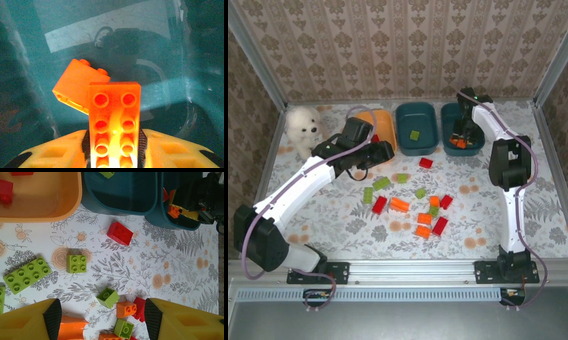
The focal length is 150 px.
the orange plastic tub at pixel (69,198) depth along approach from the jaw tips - 19.2 cm.
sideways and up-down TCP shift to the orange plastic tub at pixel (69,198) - Left by 5.3 cm, then up by 3.8 cm.
